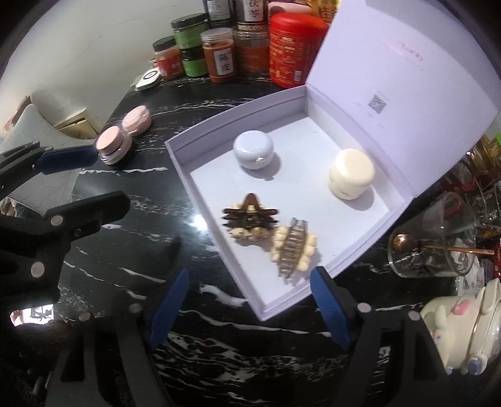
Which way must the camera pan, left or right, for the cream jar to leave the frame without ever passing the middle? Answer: left
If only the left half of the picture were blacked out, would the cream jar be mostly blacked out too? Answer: no
